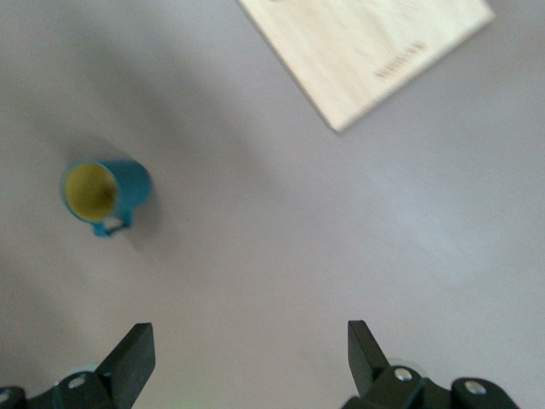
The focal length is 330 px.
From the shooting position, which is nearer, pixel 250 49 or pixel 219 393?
pixel 250 49

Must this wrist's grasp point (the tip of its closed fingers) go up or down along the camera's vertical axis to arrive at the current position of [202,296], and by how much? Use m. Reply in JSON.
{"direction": "down", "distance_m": 0.089}

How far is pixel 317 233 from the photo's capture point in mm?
497

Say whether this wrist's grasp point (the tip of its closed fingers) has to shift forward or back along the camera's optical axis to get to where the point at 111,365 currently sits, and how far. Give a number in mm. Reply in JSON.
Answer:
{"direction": "back", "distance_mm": 49}

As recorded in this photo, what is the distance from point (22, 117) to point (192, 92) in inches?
11.15

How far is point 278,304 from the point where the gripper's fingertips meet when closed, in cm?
37.4

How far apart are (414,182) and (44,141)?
0.571m

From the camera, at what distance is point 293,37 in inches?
17.26

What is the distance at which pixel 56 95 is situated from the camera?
0.503m

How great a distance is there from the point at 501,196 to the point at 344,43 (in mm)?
303

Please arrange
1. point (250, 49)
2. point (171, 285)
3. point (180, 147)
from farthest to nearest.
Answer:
point (171, 285), point (180, 147), point (250, 49)

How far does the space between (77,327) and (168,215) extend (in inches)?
10.75

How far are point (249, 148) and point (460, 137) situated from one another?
0.295 m

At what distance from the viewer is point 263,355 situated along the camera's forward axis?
0.544 metres

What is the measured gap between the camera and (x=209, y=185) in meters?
0.502

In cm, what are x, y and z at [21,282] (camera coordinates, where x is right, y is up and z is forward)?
(-44.2, -13.4, 57.1)

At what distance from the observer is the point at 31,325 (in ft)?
1.915

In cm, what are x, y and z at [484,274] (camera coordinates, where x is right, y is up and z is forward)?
(30.8, -10.1, 48.0)

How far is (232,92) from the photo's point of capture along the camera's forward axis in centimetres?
47.3

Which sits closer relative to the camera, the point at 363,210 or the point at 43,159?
the point at 363,210

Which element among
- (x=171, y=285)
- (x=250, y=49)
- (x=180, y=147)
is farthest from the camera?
(x=171, y=285)

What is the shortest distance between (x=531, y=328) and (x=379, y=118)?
1.268 feet

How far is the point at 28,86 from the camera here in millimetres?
506

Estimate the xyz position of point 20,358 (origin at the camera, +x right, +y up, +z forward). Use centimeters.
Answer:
(-46.5, -28.0, 60.0)

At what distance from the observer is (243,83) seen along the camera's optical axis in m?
0.469

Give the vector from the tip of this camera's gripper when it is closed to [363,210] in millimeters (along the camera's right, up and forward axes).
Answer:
(141, 54, 319)

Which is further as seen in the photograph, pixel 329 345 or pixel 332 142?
pixel 329 345
